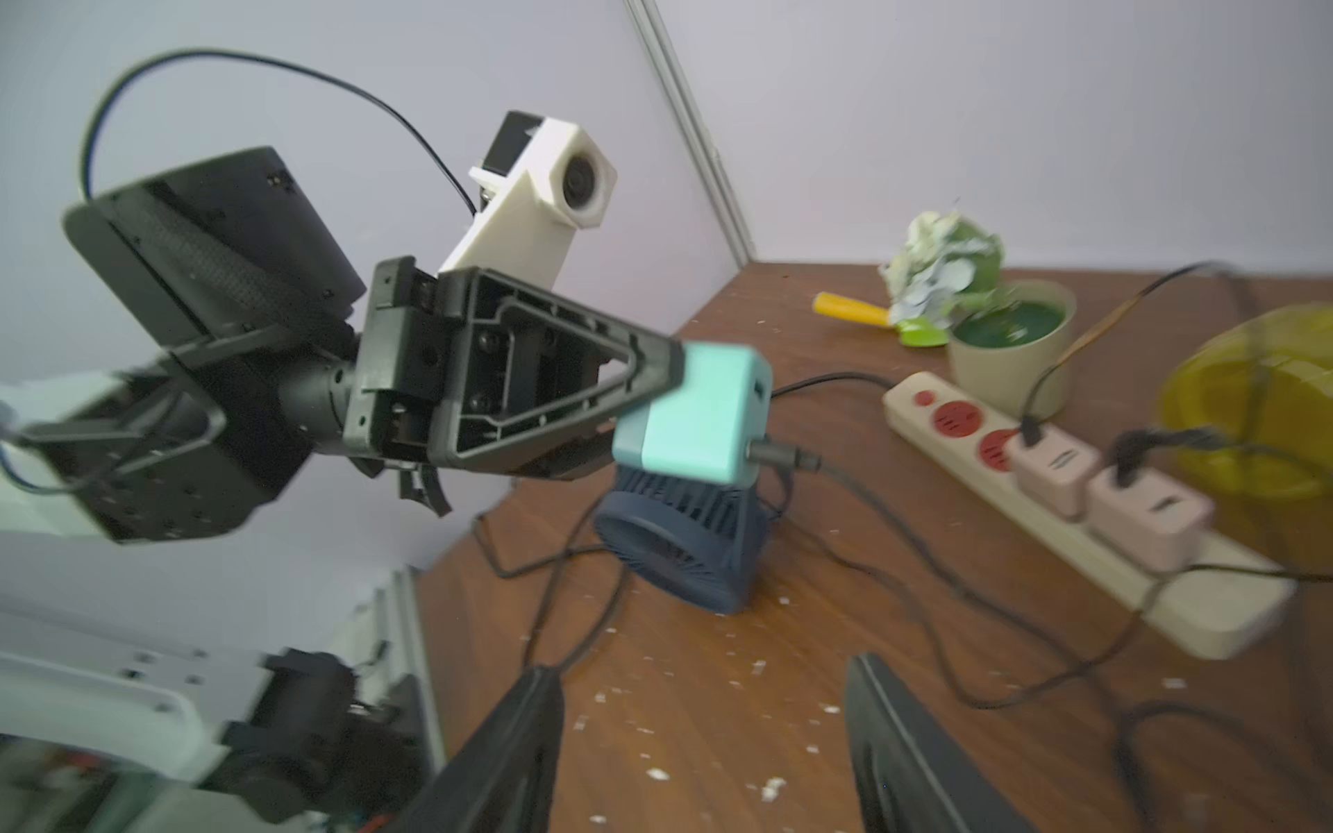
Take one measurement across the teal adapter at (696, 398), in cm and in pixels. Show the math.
Real size ~ 4.2 cm
Endpoints: (682, 477), (706, 343)
Apparent size = sqrt((706 - 682)**2 + (477 - 343)**2) = 136 px
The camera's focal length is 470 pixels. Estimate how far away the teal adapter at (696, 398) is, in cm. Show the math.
Distance from the camera = focal length * real size / apparent size = 470 * 4.2 / 136 = 14.5 cm
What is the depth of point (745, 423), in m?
0.15
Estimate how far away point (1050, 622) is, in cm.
27.0
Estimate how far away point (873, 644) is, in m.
0.31
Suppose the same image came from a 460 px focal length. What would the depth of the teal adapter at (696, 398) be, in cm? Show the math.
Distance from the camera = focal length * real size / apparent size = 460 * 4.2 / 136 = 14.2 cm
